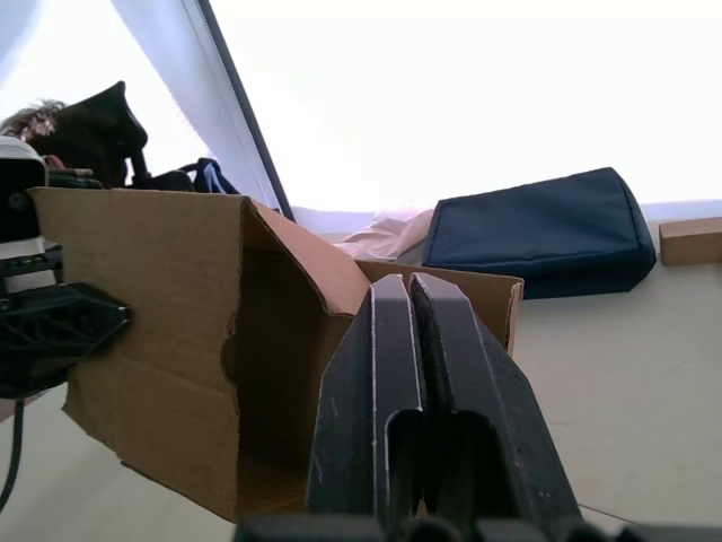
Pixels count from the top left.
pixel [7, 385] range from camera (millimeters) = 170
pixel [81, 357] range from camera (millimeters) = 161
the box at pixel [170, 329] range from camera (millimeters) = 135
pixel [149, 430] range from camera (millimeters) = 150
